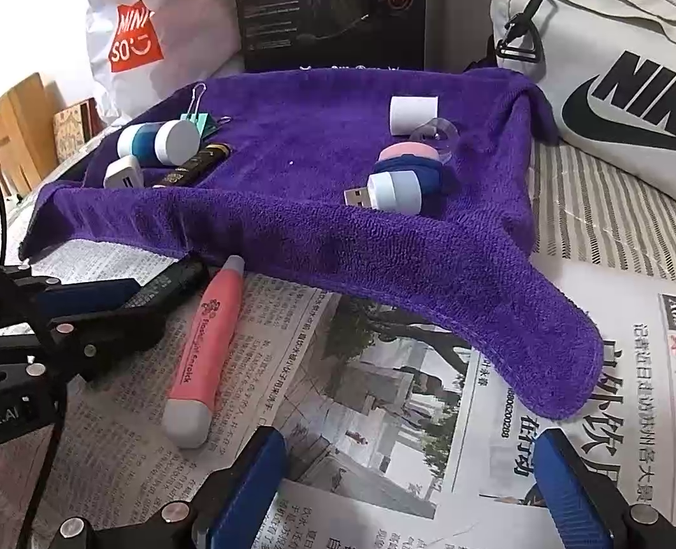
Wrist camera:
* **true distance the spot at x=380, y=356 to the spot at x=326, y=237:** 2 inches.
* **the spot at x=422, y=12 depth:** 12 inches.
* **the spot at x=134, y=504 observed depth:** 4 inches.
* **nearer item, the spot at x=178, y=421 vs the spot at x=326, y=237:** The spot at x=178, y=421.
* **camera range to the spot at x=372, y=247:** 6 inches.
